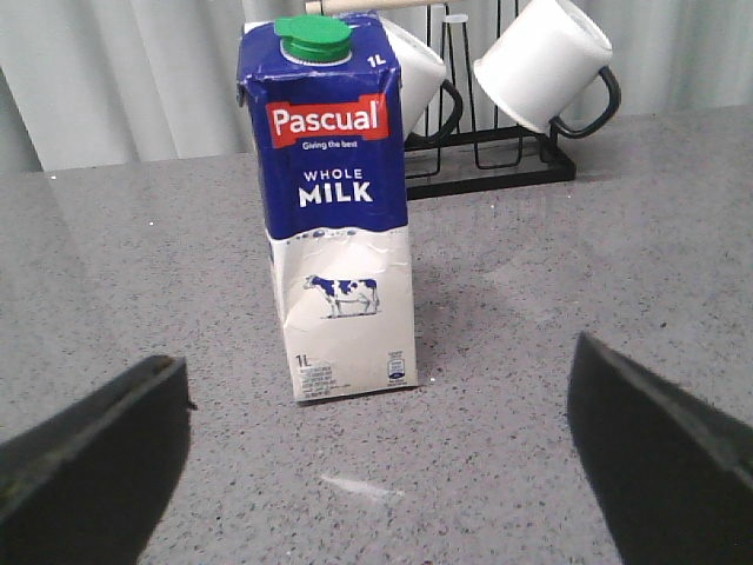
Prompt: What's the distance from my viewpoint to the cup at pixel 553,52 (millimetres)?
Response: 477

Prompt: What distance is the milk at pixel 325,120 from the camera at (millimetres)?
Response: 262

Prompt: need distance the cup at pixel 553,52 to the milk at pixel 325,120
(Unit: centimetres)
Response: 29

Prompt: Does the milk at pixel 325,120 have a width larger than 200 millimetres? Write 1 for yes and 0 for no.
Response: 0

